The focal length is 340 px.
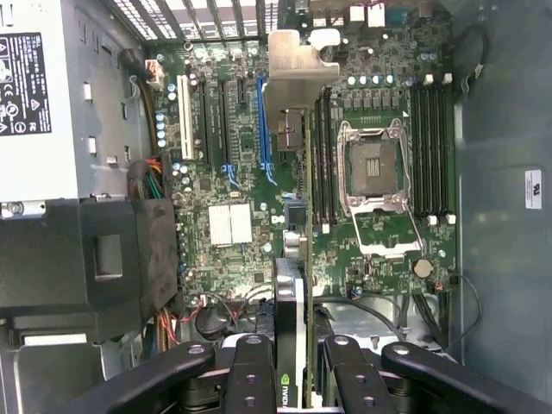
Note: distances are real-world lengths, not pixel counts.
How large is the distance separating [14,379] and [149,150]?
0.736 ft

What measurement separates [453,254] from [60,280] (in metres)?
0.374

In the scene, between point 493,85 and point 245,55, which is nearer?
point 493,85

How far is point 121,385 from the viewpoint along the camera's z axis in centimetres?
8.0

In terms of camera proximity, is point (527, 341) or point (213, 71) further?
point (213, 71)

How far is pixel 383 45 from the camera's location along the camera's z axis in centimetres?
36.1

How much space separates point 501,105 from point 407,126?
91 millimetres

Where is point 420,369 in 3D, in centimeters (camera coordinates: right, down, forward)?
(3.9, 4.3, 9.0)

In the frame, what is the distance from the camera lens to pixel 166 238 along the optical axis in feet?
1.036

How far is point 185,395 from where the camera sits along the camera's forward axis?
91 mm

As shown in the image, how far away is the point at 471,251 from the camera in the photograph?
13.81 inches

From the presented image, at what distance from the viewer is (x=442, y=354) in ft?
1.201

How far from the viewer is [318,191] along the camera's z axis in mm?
368

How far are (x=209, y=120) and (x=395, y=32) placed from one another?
22.0 cm

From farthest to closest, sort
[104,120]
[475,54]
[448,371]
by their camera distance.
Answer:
[475,54]
[104,120]
[448,371]

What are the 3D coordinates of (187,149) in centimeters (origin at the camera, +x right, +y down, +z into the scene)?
(-9.1, -6.3, 35.1)

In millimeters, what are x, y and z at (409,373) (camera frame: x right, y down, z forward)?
(37, 44, 92)

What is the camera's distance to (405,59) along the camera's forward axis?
362 mm

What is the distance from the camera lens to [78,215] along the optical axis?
0.729 ft

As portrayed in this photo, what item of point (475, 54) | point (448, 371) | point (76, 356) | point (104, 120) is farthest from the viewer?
point (475, 54)

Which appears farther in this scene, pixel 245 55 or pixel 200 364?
pixel 245 55

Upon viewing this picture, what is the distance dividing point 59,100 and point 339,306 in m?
0.325

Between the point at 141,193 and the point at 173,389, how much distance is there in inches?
9.31
